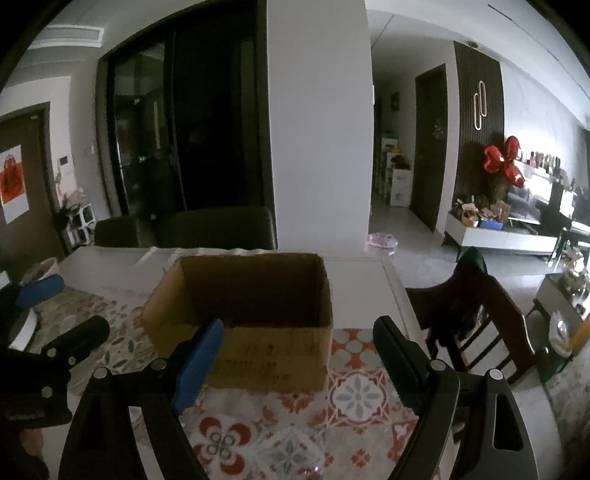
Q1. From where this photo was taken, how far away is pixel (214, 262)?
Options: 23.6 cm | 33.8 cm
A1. 33.8 cm

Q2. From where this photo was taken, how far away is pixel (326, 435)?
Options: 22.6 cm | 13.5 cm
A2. 22.6 cm

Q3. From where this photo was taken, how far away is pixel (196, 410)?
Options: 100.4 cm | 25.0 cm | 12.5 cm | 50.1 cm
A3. 25.0 cm

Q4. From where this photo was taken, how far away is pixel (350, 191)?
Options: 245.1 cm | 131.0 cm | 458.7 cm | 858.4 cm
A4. 131.0 cm

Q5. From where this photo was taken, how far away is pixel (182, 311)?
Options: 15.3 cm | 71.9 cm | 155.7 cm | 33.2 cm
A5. 33.2 cm

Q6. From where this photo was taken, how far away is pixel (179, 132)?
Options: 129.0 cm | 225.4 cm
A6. 129.0 cm

